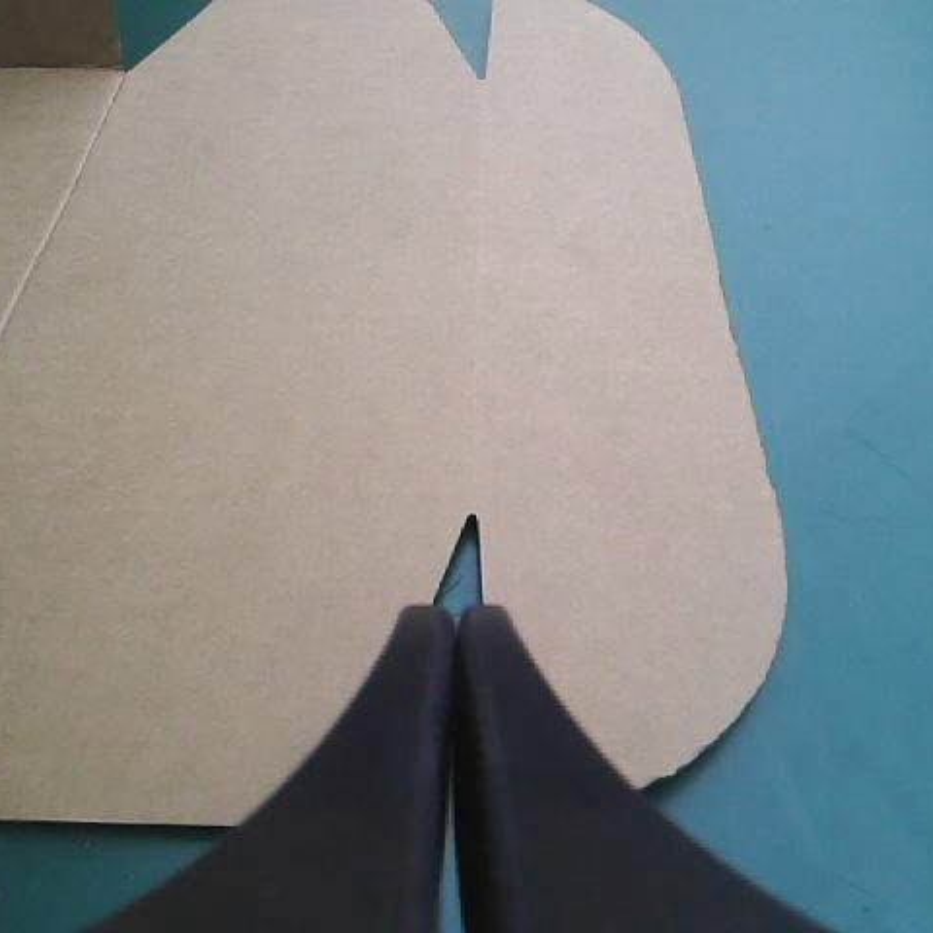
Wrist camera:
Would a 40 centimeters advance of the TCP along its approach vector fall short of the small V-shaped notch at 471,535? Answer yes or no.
no
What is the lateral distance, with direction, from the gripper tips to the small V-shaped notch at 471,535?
0.7 centimeters right
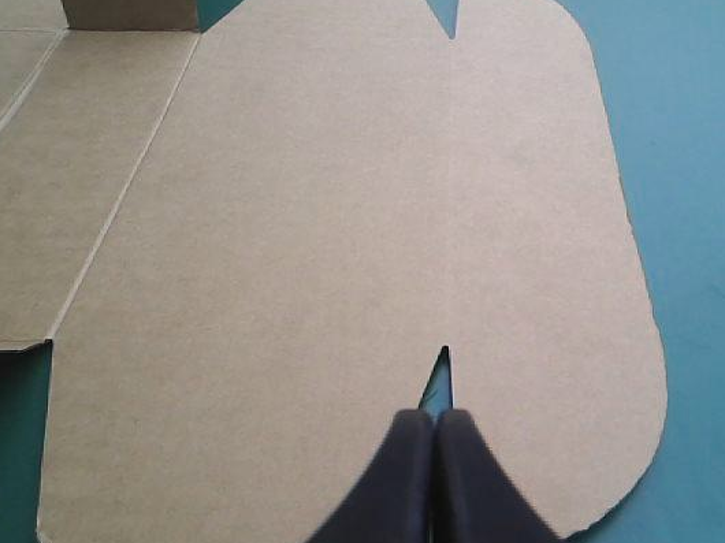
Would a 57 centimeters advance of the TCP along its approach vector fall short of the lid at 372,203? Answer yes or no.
no
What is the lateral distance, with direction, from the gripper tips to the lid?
3.2 centimeters left
